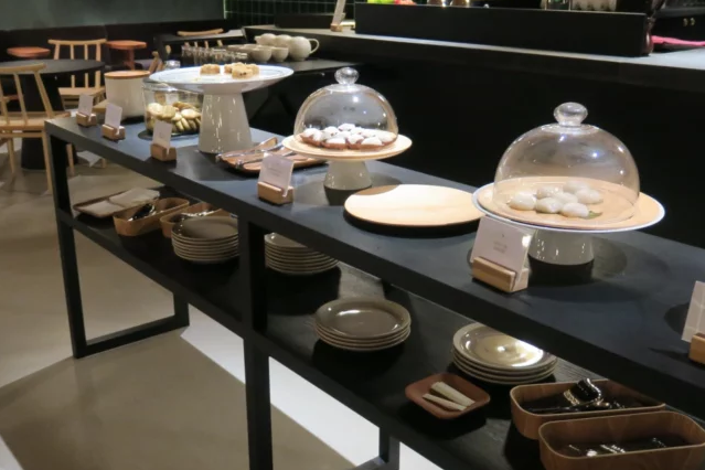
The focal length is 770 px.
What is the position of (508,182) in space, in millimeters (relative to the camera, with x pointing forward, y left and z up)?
(1509, -299, 101)

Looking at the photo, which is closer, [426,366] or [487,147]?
[426,366]

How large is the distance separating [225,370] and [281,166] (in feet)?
4.42

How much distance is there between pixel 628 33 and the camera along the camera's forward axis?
329 cm

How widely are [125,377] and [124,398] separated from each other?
15 cm

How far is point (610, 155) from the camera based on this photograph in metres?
1.50

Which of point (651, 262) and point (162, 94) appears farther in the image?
point (162, 94)

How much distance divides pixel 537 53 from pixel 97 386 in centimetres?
230

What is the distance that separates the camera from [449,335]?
1.76m

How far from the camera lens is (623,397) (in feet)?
4.80

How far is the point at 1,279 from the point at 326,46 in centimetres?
214

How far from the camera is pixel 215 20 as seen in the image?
922cm

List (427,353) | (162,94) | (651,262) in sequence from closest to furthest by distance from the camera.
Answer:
(651,262) → (427,353) → (162,94)

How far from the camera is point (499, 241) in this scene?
123cm

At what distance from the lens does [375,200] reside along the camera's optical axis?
1634 millimetres

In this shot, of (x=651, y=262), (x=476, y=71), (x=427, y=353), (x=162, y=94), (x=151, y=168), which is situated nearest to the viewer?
(x=651, y=262)

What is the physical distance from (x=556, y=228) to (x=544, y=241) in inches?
6.1

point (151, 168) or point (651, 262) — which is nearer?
point (651, 262)

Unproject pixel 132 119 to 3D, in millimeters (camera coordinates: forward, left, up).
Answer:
(2597, 747, 392)

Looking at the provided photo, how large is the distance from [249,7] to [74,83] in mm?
3333

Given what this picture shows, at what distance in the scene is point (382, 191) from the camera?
1703 millimetres

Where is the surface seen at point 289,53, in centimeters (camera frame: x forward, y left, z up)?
(399, 33, 94)

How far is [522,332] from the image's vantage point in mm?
1138
